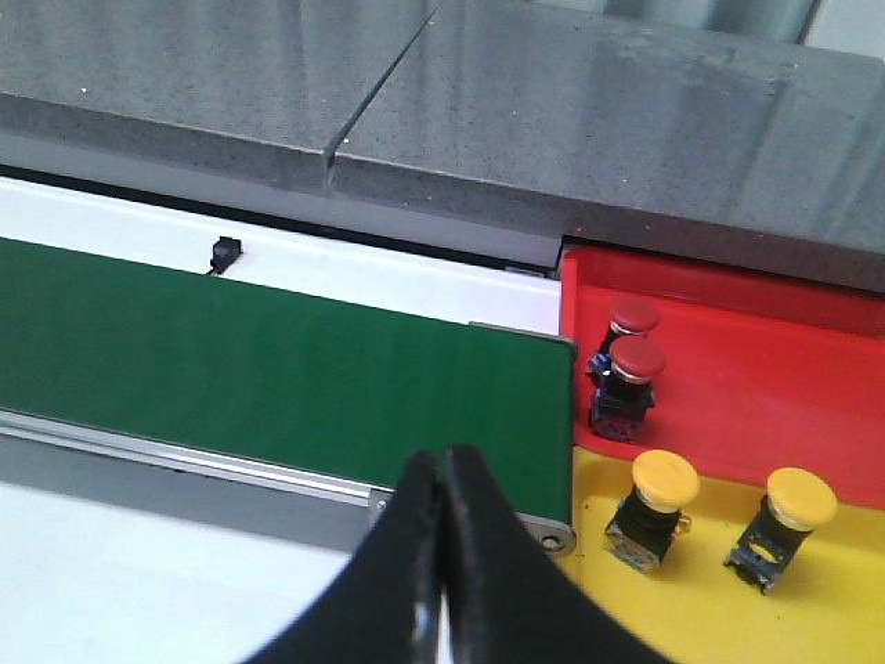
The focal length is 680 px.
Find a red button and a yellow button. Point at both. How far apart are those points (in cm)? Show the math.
Red button: at (634, 314), depth ≈ 49.6 cm
Yellow button: at (665, 477), depth ≈ 38.3 cm
Gap across the image ≈ 9.3 cm
Depth gap = 49.6 - 38.3 = 11.3 cm
Straight-line distance = sqrt(gap across the image^2 + depth gap^2) = sqrt(9.3^2 + 11.3^2) = 14.6 cm
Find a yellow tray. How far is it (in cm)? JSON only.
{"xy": [689, 609], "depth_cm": 40.4}
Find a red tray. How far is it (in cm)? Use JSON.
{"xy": [769, 383], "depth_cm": 56.6}
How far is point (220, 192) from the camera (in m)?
0.668
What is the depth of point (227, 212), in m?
0.680
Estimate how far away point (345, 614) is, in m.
0.069
